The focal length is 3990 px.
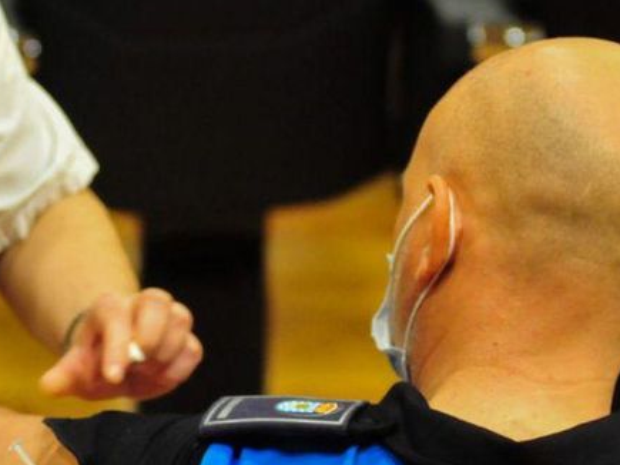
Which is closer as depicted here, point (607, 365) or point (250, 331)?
point (607, 365)

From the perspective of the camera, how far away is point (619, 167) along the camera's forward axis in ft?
8.25

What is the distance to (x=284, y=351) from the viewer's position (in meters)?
6.48

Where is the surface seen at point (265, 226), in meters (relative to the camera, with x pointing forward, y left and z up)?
(5.95, 0.07, 0.01)

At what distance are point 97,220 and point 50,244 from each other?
70 mm

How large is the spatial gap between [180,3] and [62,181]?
194cm

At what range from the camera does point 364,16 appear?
5573 mm

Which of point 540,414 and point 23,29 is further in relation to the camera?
point 23,29

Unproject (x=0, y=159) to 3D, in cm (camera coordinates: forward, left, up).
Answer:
(342, 27, 6)

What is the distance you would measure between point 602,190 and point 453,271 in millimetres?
127

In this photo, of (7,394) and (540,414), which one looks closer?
(540,414)

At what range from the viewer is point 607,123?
254cm

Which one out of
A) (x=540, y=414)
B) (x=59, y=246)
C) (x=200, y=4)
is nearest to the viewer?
(x=540, y=414)

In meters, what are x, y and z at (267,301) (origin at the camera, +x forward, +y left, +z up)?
(5.96, 0.06, -0.10)

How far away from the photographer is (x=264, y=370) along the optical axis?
6036mm

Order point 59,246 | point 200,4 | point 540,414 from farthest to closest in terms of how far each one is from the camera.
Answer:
point 200,4 > point 59,246 > point 540,414

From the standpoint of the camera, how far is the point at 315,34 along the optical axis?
5.52 meters

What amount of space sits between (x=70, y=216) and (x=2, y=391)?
8.48 feet

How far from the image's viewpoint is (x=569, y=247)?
251 centimetres

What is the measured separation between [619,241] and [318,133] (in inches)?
123

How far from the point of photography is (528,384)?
2.53 meters

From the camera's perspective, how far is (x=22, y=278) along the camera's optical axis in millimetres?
3495

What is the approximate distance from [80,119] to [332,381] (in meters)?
0.91
